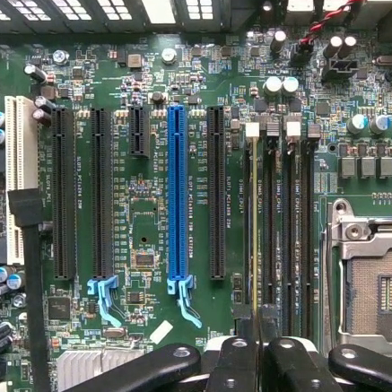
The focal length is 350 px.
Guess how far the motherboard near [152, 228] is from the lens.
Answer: 7.7 inches
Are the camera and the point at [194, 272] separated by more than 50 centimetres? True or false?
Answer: false
